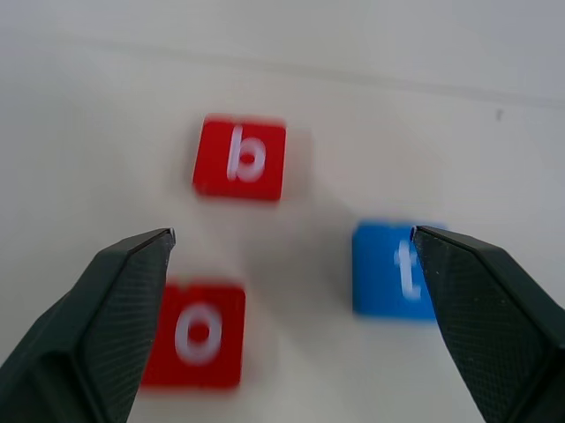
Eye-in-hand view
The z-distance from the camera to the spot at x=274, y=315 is 5 inches.
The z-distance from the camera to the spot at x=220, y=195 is 5 inches.
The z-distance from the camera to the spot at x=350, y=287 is 5 inches.
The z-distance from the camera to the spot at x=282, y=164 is 5 inches.
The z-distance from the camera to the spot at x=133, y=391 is 3 inches.
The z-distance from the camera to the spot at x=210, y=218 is 5 inches.
